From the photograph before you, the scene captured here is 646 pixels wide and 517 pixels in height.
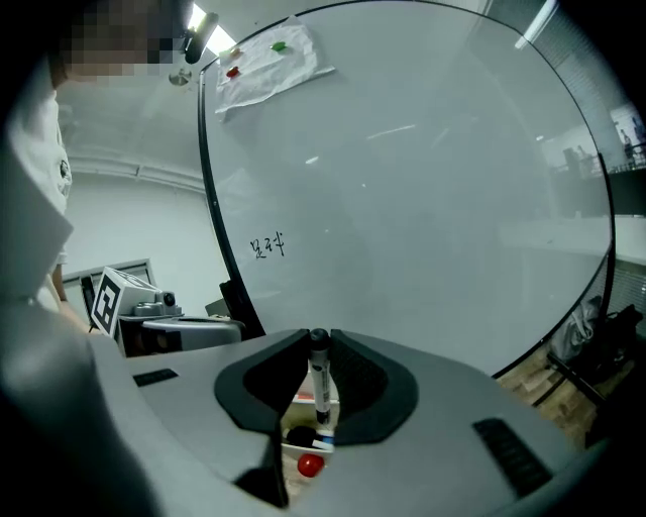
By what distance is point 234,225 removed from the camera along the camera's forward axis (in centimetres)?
19.3

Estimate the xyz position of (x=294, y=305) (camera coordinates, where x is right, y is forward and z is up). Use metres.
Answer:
(-0.036, 0.189, -0.065)

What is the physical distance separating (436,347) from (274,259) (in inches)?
9.62

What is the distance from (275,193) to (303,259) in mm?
88

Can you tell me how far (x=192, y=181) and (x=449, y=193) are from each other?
294.5cm

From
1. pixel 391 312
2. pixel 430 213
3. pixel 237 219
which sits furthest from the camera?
pixel 237 219

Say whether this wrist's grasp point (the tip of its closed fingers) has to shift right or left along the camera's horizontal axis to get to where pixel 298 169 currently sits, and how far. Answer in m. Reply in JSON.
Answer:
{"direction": "left", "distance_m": 0.021}

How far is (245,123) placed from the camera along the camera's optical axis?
0.172m

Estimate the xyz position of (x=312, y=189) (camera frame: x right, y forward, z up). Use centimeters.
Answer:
(-1.1, 16.6, 7.5)

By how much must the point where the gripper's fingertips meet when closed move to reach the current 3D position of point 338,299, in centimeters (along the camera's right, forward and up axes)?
(2.7, 6.9, 0.1)

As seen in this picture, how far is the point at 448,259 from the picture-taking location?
0.469ft

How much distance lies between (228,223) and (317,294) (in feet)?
0.517

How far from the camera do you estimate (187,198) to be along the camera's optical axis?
193.6 centimetres

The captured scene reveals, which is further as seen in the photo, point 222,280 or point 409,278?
point 222,280

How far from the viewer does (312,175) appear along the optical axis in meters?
0.164

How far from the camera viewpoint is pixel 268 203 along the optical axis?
7.06 inches

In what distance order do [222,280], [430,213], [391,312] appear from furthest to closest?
[222,280] > [391,312] > [430,213]

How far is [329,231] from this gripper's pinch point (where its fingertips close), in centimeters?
10.1

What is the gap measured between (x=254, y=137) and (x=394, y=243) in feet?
0.751

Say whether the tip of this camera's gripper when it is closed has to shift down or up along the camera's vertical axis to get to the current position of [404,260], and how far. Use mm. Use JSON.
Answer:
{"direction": "up", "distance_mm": 47}

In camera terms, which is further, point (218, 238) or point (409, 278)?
point (218, 238)

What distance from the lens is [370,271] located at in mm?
164

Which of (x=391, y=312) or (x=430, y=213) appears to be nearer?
(x=430, y=213)

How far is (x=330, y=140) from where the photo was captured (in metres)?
0.154

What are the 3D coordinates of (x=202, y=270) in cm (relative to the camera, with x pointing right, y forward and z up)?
(-177.6, 192.7, -22.6)

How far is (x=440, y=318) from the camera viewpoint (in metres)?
0.151

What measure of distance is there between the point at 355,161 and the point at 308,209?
0.077 meters
